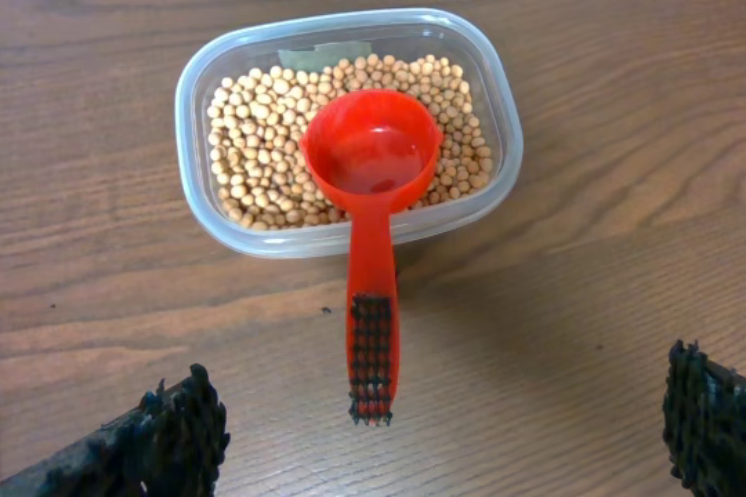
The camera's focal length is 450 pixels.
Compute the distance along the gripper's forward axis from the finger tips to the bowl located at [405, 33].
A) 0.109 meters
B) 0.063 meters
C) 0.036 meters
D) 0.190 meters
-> D)
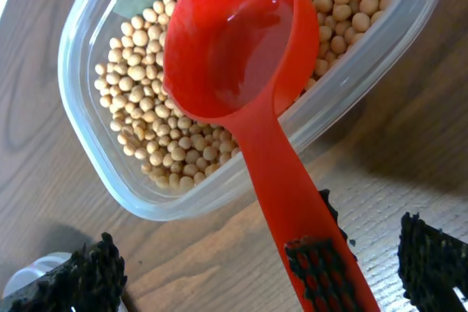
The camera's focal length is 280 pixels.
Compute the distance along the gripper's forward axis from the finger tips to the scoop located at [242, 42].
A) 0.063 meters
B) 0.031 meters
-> A)
